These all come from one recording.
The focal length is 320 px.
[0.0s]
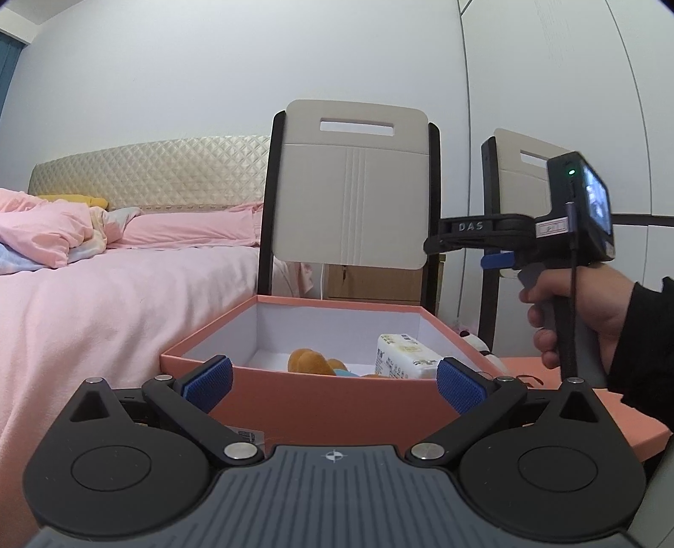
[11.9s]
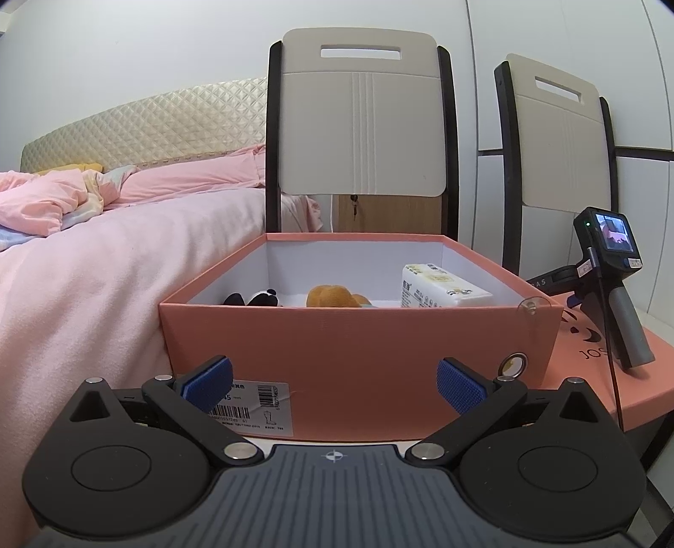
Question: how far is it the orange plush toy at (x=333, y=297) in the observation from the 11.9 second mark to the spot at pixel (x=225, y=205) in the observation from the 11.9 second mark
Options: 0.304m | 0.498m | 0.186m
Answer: 0.304m

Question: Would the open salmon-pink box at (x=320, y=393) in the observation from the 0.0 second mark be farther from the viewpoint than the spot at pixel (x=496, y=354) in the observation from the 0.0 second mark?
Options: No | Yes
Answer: No

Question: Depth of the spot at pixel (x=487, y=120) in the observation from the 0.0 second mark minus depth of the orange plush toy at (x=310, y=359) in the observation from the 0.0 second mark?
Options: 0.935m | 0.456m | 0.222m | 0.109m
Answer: 0.935m

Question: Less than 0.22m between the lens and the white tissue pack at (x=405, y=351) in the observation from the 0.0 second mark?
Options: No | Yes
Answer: No

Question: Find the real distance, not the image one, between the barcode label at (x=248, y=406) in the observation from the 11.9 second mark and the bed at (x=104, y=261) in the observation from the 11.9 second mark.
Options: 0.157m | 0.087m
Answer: 0.157m

